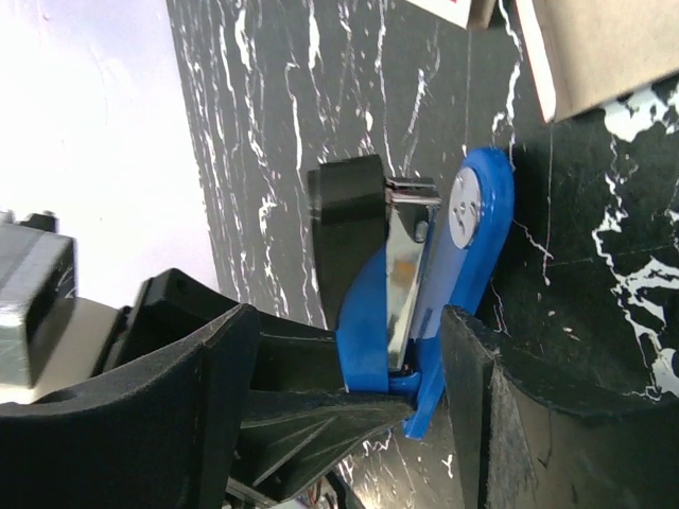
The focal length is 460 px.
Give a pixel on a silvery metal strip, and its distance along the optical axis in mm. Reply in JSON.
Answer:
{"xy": [404, 270], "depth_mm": 166}

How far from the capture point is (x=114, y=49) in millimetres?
577

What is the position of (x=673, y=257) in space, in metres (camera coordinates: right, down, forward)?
(0.089, 0.001, 0.116)

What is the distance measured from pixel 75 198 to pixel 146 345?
494 millimetres

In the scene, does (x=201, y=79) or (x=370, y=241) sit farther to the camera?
(x=201, y=79)

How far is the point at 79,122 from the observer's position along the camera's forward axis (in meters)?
0.583

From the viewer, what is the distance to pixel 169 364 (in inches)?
3.73

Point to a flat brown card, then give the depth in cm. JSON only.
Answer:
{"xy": [653, 42], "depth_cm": 10.4}

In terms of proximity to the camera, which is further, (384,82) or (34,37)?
(34,37)

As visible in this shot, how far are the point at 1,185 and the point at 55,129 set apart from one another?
3.50 inches

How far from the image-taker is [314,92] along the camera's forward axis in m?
0.276

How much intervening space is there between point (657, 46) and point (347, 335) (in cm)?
13.2

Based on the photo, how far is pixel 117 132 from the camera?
0.605 m

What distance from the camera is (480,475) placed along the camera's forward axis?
0.095 metres

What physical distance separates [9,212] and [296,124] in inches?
7.09

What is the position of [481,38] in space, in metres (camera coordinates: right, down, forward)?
(0.049, -0.075, 0.156)

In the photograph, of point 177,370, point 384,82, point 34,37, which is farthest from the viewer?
point 34,37

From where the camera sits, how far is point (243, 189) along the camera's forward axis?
455 mm

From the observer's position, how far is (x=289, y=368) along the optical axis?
0.733ft
